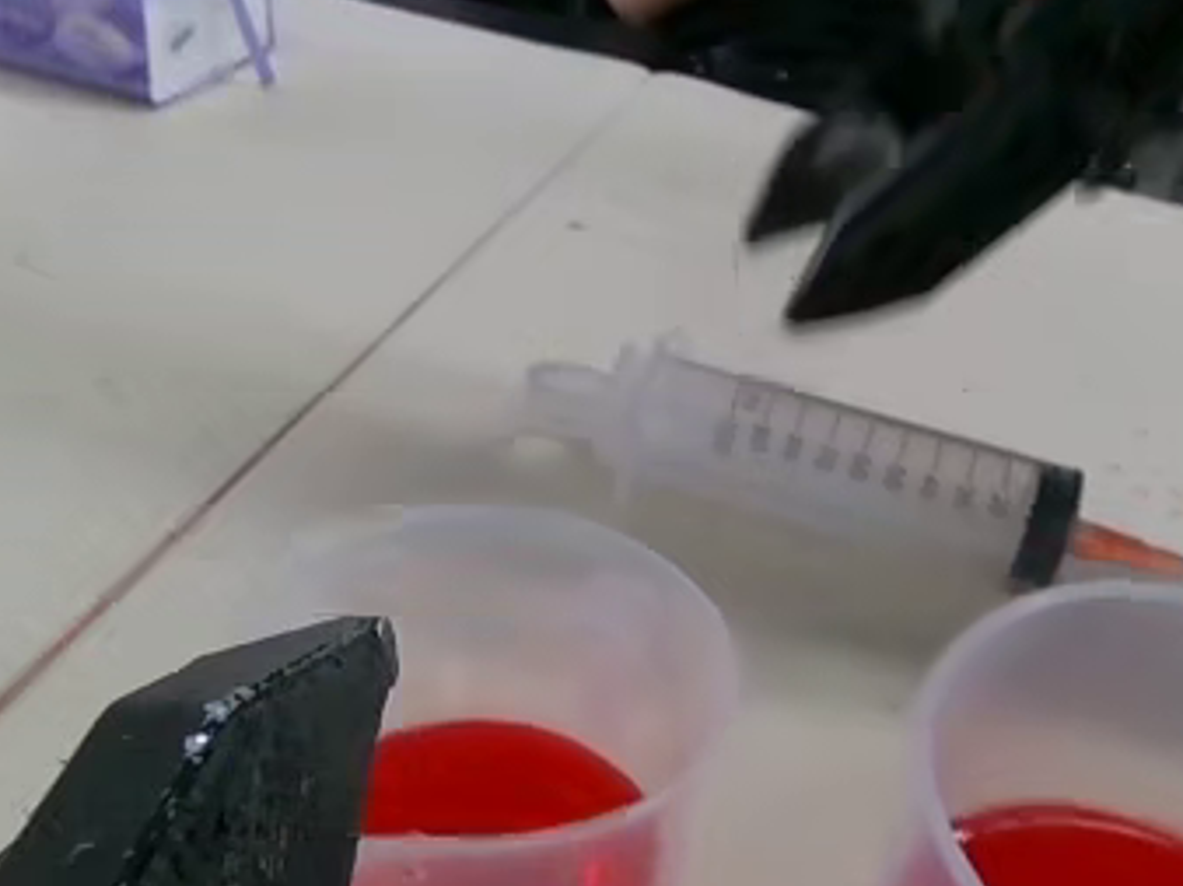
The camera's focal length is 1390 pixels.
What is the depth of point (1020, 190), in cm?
28.1
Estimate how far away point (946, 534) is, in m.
0.37
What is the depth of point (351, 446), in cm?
38.7
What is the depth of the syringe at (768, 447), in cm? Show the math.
Real size ≈ 18.1 cm
Edge pixels: (529, 391), (1125, 532)
Apparent size = √((1125 − 529)² + (532 − 391)²) = 612 px
Depth = focal length × real size / apparent size = 1390 × 18.1 / 612 = 41.1 cm
